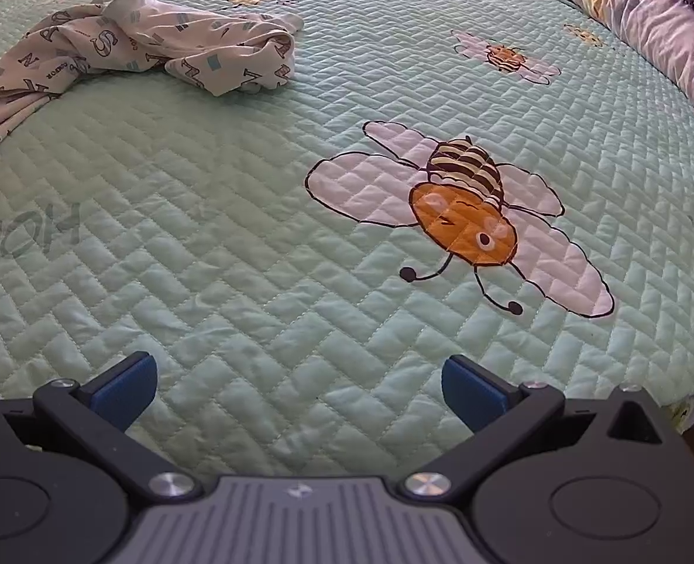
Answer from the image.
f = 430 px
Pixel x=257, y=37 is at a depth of 282 mm.
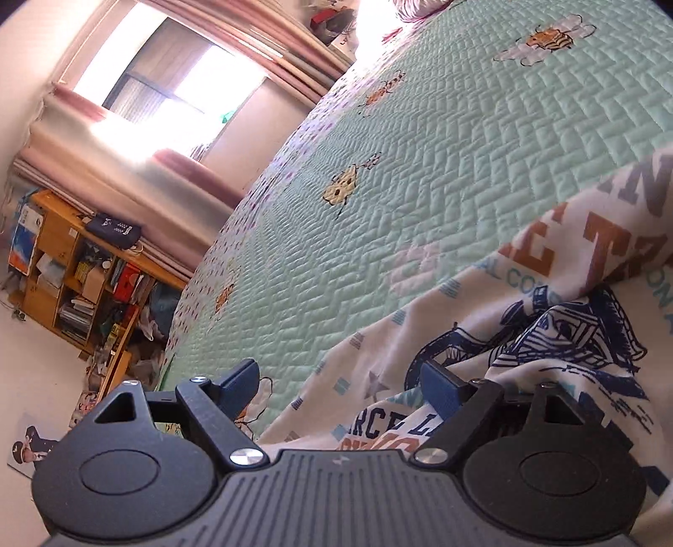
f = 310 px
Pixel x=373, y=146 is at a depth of 427 mm.
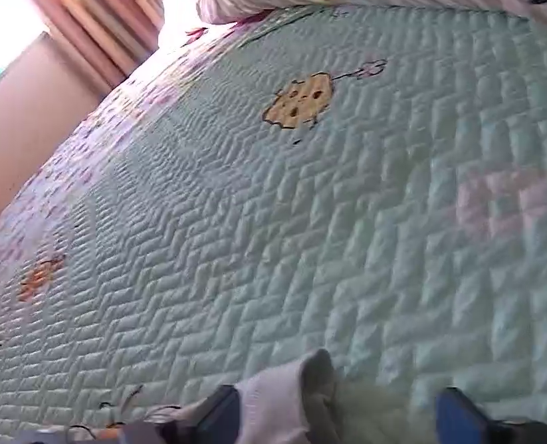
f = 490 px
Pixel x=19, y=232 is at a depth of 897 mm.
